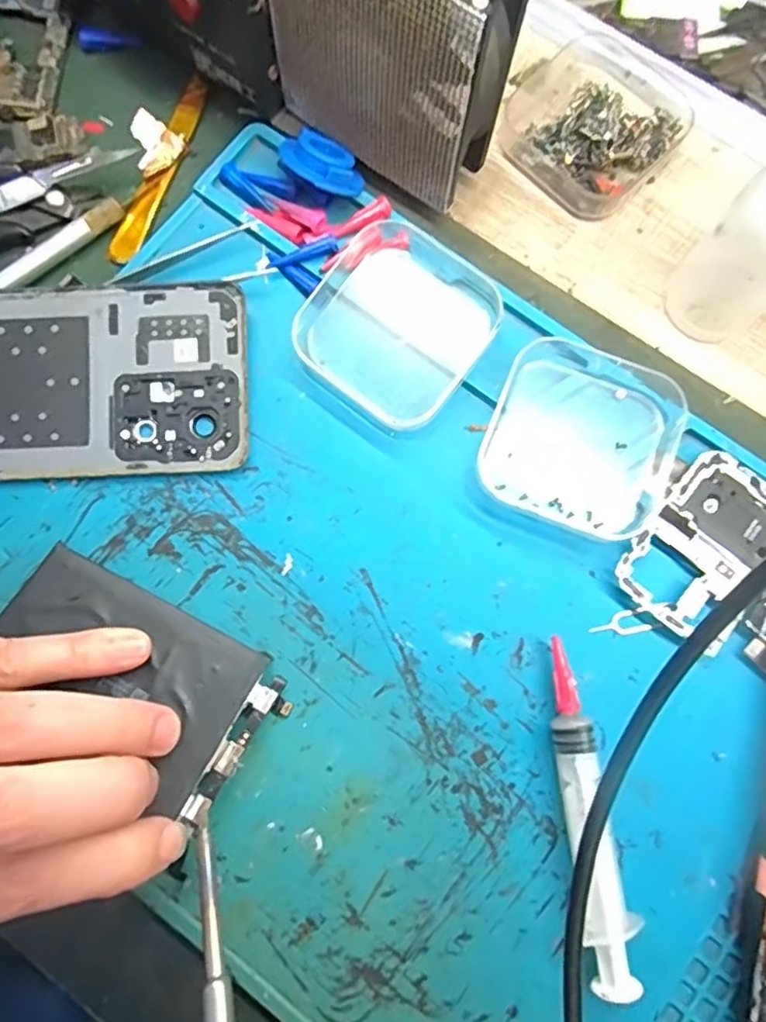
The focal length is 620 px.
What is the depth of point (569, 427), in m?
0.213
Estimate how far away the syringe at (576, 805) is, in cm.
20.1
